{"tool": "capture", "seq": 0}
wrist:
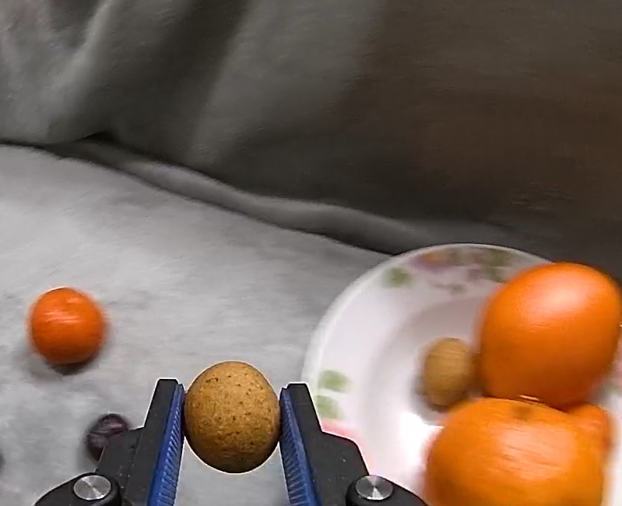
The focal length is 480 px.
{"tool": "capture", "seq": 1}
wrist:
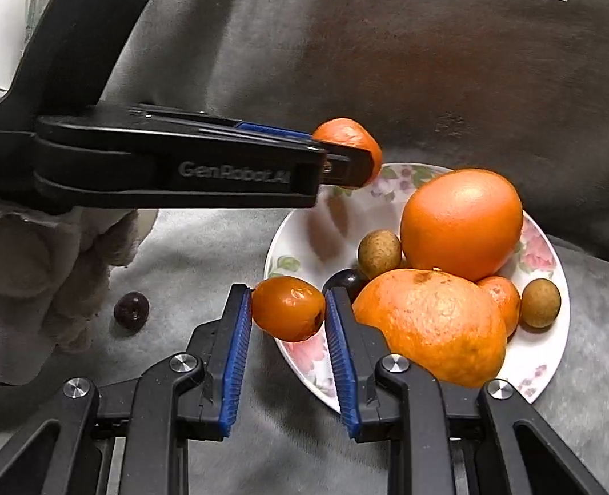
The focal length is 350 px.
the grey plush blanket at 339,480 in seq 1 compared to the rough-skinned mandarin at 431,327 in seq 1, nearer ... the rough-skinned mandarin
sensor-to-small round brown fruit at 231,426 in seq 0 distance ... 10.4 cm
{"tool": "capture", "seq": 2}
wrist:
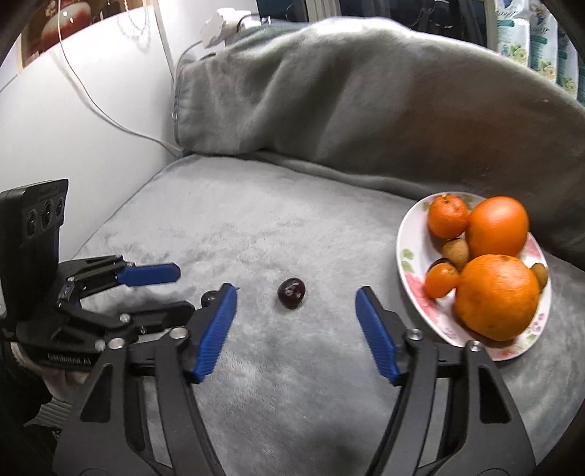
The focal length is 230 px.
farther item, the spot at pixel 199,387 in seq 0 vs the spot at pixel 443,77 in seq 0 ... the spot at pixel 443,77 in seq 0
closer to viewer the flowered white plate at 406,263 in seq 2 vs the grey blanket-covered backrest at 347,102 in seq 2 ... the flowered white plate
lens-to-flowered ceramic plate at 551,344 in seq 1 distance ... 15.1 cm
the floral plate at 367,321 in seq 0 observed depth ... 21.9 cm
